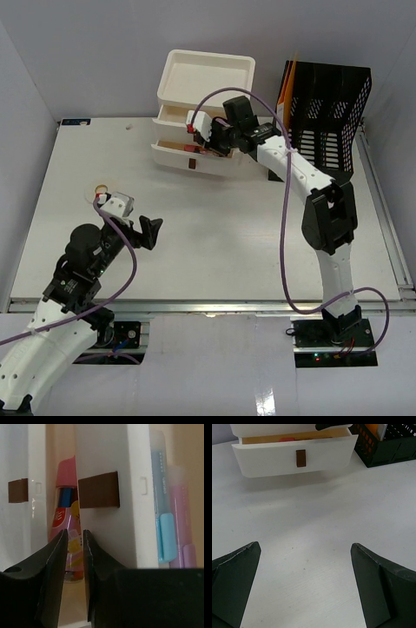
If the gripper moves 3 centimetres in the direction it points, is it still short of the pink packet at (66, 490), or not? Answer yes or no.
yes

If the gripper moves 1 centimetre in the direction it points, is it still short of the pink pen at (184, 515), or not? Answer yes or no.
yes

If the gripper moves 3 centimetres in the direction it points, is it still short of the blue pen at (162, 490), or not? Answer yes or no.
yes

